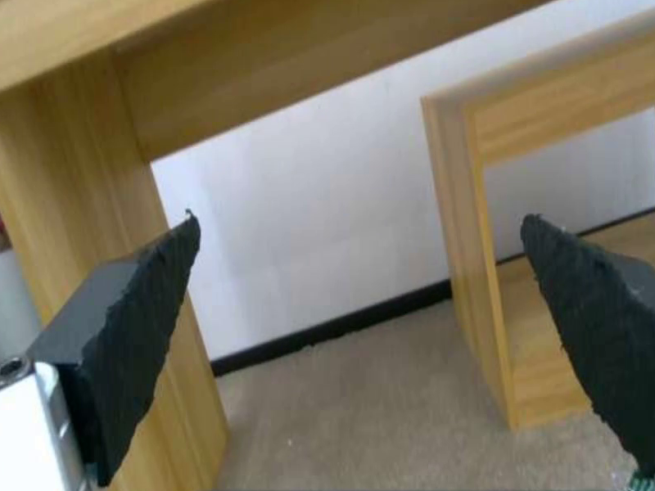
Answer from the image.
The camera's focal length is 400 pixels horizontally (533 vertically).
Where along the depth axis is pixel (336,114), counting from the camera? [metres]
1.122 meters from the camera.
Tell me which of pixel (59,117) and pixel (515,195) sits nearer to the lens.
Pixel (59,117), it seems.
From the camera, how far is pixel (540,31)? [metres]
1.049 meters or so.
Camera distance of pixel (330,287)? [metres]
Somewhere near 1.231 meters.
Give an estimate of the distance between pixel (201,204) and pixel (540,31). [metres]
It comes to 1.024 meters.
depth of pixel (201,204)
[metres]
1.195 meters, roughly.
